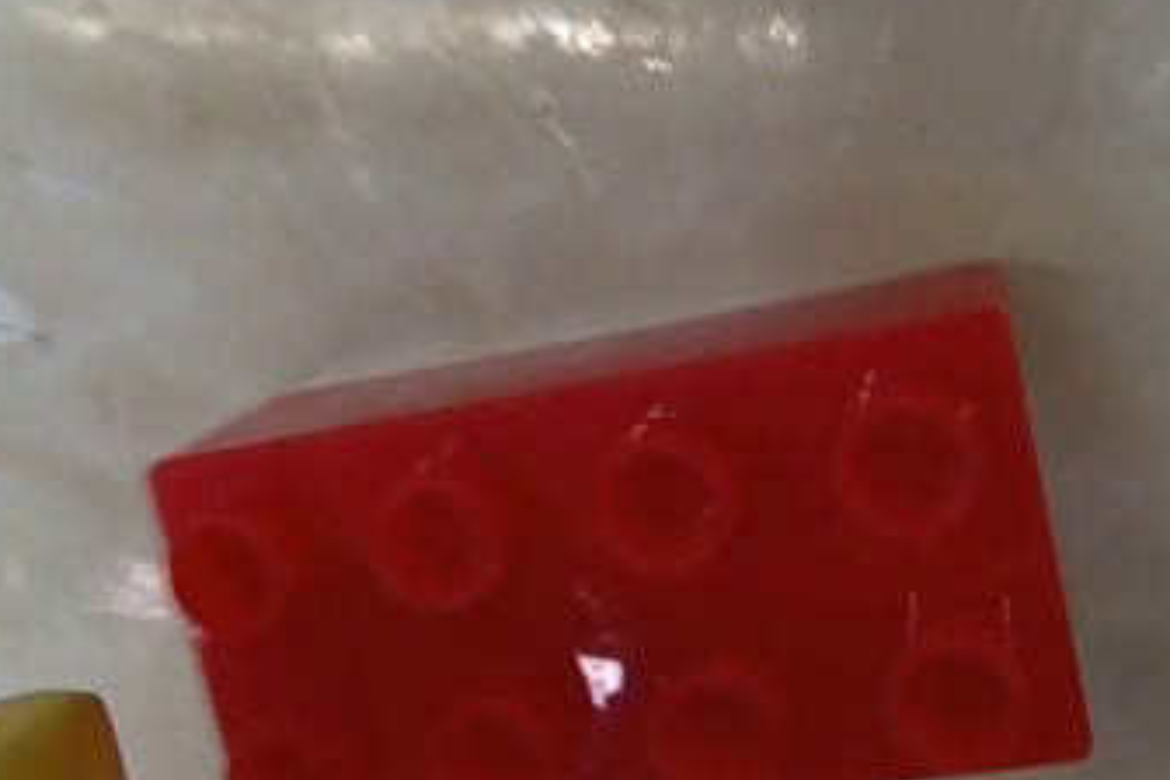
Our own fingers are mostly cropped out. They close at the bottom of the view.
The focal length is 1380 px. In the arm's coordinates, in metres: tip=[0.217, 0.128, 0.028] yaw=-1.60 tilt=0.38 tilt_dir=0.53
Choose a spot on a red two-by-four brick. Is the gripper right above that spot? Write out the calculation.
Red two-by-four brick: pixel (635, 565)
Spot straight below the gripper: (713, 762)
Offset right in the picture ≈ -0.004 m
Offset up in the picture ≈ 0.015 m
Picture right, in the arm's axes = (cos(yaw), sin(yaw)) = (cos(-1.60), sin(-1.60)) = (-0.029, -1.000)
Picture up, in the arm's axes = (-sin(yaw), cos(yaw)) = (1.000, -0.029)
Move = offset right · picture right + offset up · picture up = -0.004 · (-0.029, -1.000) + 0.015 · (1.000, -0.029) = (0.015, 0.004) m
Target = tip + move = (0.217, 0.128) + (0.015, 0.004) = (0.232, 0.132) m
Distance to move = √(0.015² + 0.004²) = 0.016 m
Lined up (within 0.02 m)? 0.016 < 0.02, so yes
